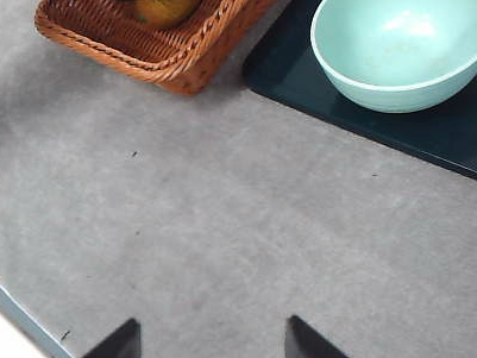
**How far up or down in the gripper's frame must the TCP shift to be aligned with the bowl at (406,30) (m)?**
The up/down move of the end effector in its own frame that lines it up with the bowl at (406,30) is 0.049 m up.

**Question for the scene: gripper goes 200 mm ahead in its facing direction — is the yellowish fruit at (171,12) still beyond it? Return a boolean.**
True

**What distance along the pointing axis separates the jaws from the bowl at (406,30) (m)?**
0.324 m from the fingertips.

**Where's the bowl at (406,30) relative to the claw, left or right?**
From what I can see, right.

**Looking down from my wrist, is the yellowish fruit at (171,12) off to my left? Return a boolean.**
True

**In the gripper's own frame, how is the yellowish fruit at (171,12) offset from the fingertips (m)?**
Move 0.034 m left, 0.061 m up and 0.393 m forward.

